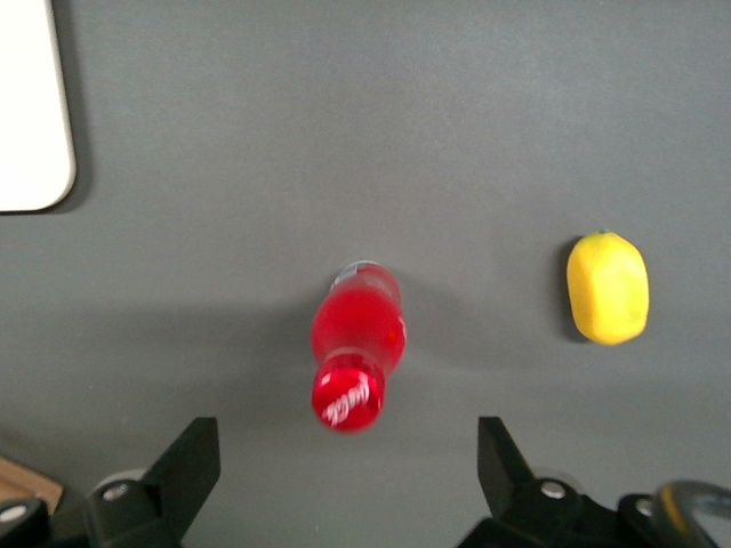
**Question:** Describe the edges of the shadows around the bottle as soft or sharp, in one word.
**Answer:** Soft

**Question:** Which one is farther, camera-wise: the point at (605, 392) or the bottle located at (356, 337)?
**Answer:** The point at (605, 392).

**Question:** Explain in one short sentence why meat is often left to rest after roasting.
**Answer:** Resting helps the meat hold on to its juices when it is cut.

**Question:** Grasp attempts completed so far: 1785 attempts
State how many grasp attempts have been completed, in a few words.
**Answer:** 1785 attempts

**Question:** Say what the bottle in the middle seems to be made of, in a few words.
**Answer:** Plastic

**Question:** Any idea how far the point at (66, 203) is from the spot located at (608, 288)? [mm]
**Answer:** 403 mm.

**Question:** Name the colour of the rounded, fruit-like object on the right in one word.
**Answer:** Yellow

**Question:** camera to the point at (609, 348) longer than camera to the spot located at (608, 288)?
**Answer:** Yes.

